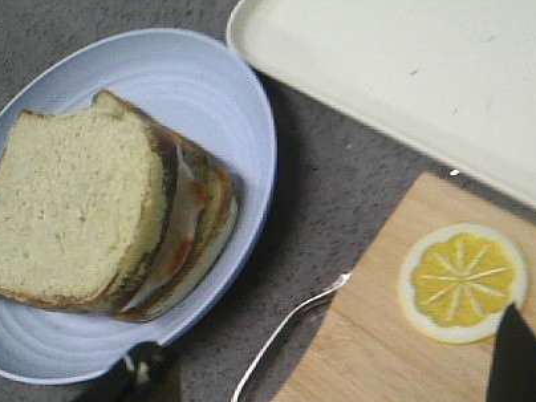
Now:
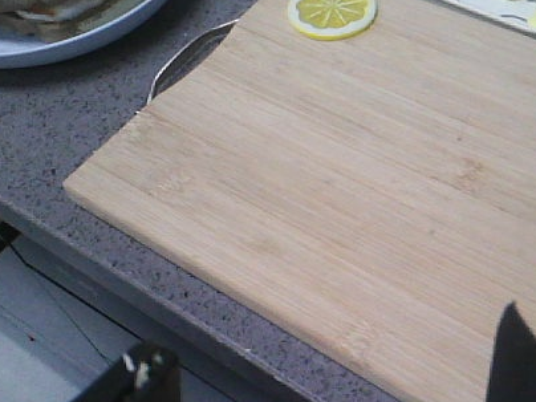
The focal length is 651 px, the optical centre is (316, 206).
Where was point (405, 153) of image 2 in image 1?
out of view
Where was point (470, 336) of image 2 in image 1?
out of view
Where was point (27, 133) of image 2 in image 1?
out of view
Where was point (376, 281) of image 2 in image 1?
out of view
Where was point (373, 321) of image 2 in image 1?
out of view
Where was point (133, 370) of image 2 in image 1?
on the gripper
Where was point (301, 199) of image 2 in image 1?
out of view
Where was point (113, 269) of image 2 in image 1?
out of view
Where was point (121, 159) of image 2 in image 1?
out of view
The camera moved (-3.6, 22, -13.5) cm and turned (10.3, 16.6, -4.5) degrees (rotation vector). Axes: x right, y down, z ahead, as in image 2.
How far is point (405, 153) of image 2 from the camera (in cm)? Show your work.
Same point in image 1: out of view, so can't triangulate
Estimated depth: about 36.1 cm
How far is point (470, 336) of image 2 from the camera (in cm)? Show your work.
Same point in image 1: out of view, so can't triangulate
Estimated depth: about 29.7 cm
